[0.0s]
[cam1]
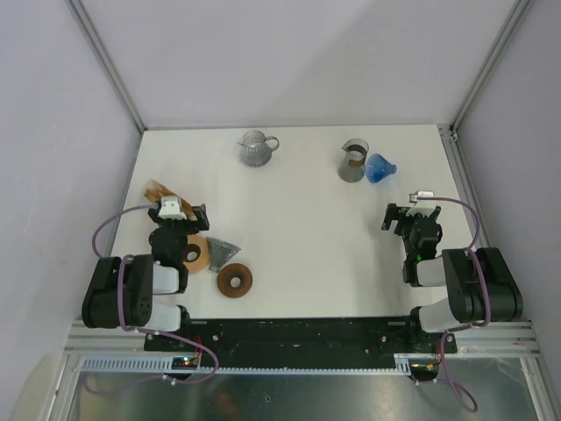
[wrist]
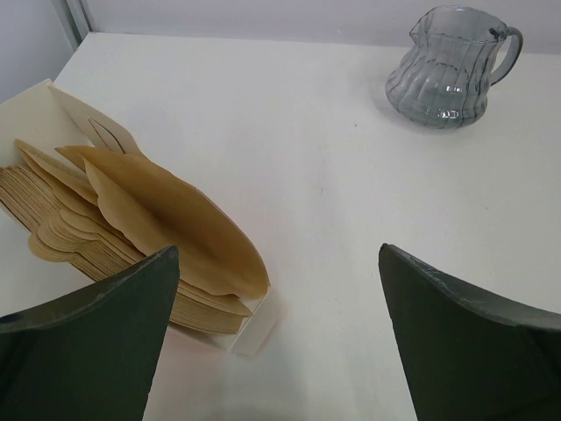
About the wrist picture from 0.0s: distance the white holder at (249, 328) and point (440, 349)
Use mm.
~153 millimeters

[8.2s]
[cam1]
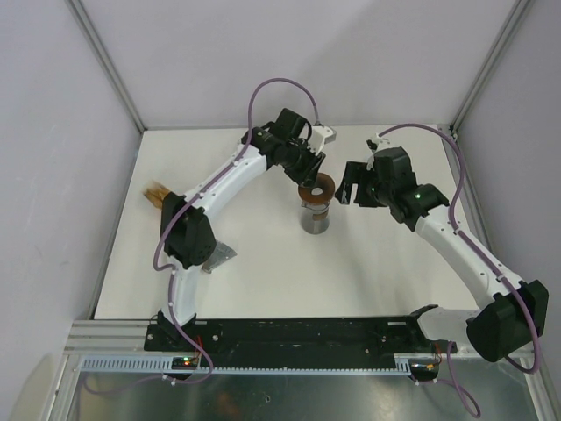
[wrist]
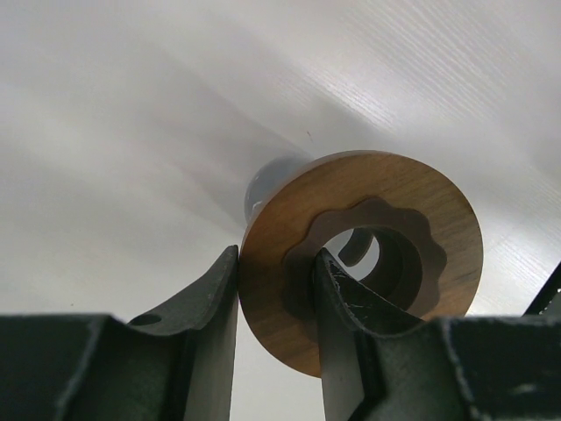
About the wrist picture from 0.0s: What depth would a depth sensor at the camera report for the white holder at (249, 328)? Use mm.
~226 millimeters

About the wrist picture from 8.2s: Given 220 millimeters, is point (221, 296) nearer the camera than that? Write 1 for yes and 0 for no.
1

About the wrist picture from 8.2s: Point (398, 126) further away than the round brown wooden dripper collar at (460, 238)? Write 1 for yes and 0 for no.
1

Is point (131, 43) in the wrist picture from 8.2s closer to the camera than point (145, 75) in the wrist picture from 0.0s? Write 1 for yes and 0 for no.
1

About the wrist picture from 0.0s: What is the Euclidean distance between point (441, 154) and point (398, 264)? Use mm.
~258 millimeters

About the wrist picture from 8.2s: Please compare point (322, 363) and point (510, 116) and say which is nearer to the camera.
Point (322, 363)

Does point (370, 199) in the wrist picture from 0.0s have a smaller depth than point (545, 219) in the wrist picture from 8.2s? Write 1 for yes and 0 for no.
1

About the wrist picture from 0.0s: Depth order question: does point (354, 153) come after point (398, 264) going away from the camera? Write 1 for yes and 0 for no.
1

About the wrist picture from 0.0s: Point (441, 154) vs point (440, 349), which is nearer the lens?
Point (440, 349)

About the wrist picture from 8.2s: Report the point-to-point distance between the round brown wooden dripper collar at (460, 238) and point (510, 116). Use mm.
~274 millimeters

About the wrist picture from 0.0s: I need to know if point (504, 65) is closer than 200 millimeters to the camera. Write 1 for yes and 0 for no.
0

